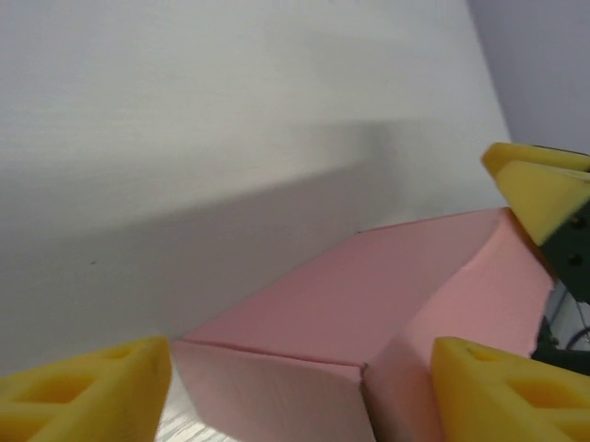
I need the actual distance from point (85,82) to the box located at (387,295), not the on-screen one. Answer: 14.7 cm
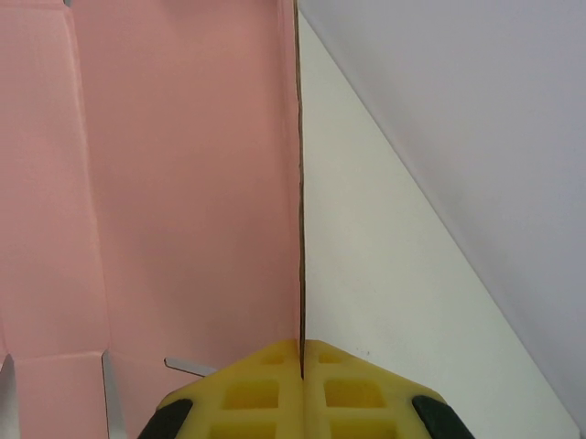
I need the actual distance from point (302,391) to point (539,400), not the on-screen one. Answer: 56.1 cm
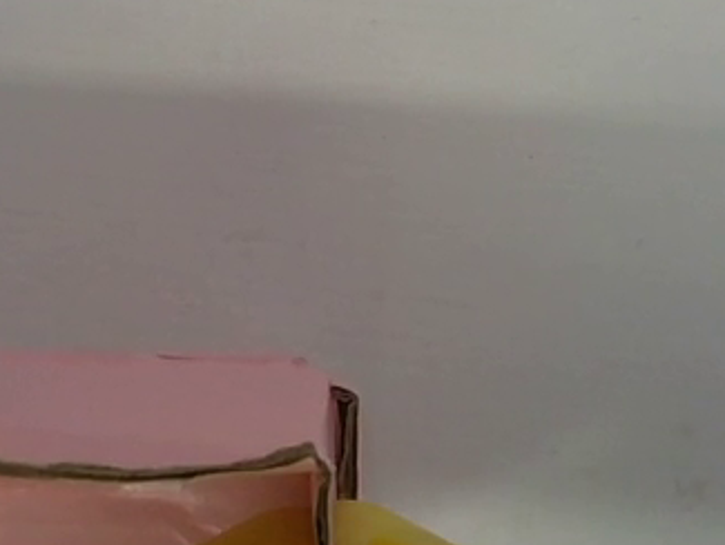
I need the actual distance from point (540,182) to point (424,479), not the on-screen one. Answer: 7.7 cm
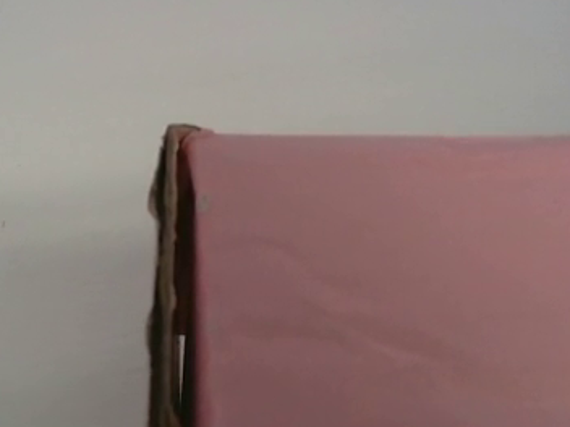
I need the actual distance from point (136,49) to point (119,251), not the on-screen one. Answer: 14.5 cm
